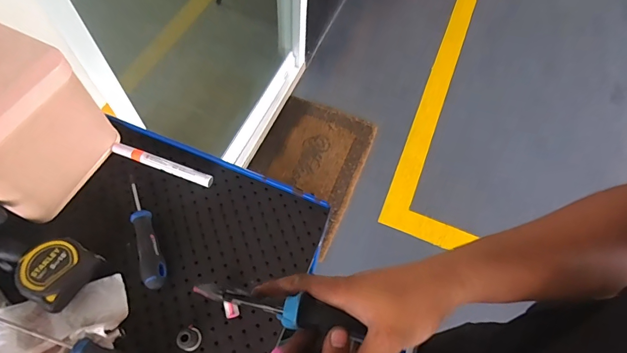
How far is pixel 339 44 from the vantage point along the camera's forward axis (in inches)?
70.26

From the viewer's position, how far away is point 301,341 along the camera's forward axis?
31.3cm

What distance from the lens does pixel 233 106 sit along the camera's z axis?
65.08 inches

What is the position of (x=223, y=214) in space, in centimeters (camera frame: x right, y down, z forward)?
(-11.7, 5.0, 48.2)

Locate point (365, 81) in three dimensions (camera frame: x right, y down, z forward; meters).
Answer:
(0.266, -0.491, 1.915)

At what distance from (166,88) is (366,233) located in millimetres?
1000

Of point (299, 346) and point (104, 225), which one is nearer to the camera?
point (299, 346)

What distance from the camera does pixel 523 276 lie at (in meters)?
0.319

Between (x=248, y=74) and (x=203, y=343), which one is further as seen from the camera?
(x=248, y=74)

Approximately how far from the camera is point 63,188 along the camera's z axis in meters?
0.448

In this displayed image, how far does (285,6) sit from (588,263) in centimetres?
147.0

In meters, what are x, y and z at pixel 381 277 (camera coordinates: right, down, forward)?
(0.057, 0.085, 0.315)

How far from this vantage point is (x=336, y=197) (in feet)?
4.959

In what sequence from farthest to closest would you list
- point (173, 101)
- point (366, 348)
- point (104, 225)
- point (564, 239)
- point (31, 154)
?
point (173, 101) > point (104, 225) > point (31, 154) > point (564, 239) > point (366, 348)

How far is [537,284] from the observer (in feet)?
1.071

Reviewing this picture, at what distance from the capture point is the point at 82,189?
48.6 cm

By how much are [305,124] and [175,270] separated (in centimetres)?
125.7

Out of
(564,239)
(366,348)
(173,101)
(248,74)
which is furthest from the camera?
(248,74)

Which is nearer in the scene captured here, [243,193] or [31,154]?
[31,154]

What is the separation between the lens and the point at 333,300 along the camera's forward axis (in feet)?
1.052

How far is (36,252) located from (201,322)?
194 mm

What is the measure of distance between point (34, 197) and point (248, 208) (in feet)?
0.791

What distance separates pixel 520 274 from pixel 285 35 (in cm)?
154.2
